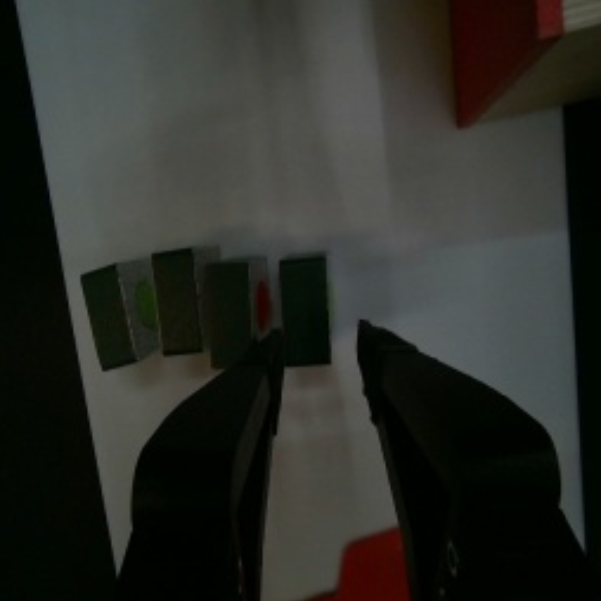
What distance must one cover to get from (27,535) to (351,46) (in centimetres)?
29.5

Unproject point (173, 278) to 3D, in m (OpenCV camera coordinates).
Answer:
(-0.055, -0.007, 0.161)

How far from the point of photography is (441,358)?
19.3cm

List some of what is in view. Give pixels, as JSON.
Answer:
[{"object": "sushi roll", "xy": [211, 306]}]

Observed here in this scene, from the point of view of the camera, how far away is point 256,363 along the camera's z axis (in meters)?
0.112

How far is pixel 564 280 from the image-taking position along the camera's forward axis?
0.182 meters

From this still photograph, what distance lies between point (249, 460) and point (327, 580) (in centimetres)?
15.9

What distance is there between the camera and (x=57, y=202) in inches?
8.32

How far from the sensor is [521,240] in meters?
0.182

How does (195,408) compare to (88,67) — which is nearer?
(195,408)

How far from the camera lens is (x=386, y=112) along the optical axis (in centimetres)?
18.4

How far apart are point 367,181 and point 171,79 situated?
0.366 ft

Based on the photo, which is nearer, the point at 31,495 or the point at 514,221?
the point at 514,221

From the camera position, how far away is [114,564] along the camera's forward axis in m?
0.233

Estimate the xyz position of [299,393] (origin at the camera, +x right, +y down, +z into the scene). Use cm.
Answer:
(-0.1, 3.9, 20.5)

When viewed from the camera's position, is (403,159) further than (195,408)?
Yes

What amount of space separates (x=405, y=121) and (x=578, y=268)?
100mm

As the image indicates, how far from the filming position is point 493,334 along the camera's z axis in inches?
7.42
